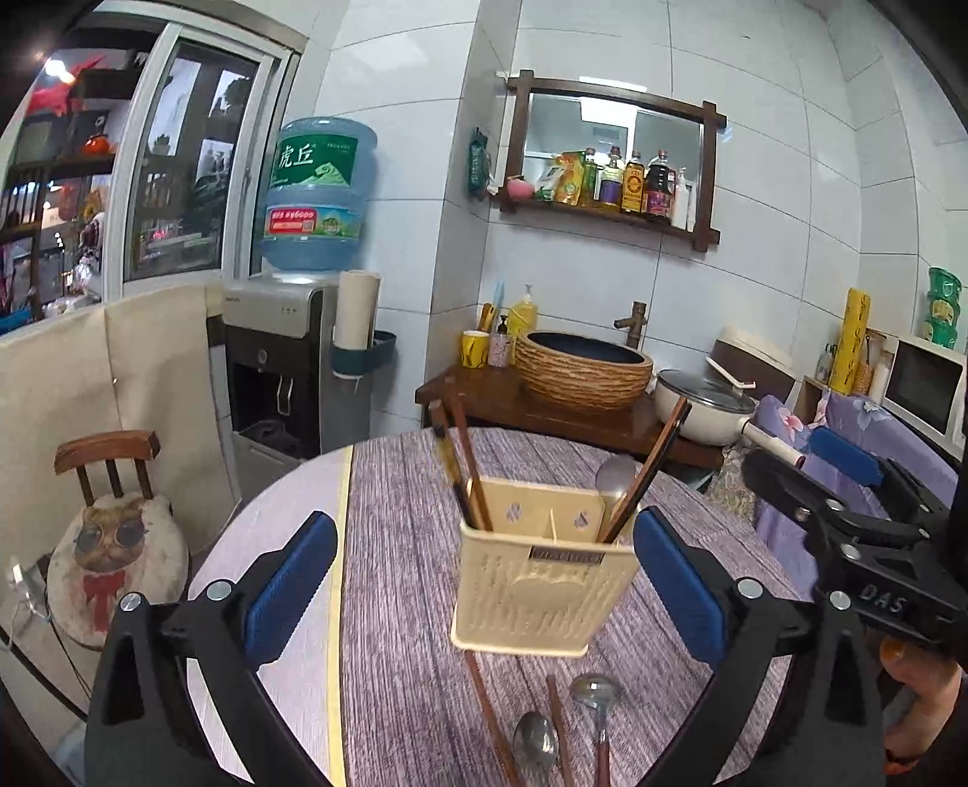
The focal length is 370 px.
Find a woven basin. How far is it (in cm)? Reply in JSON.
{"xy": [579, 373], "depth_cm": 83.6}
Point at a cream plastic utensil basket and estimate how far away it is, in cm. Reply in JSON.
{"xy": [536, 591], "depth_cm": 25.3}
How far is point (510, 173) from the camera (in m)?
1.08
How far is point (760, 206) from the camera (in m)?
0.89
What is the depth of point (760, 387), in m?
0.87
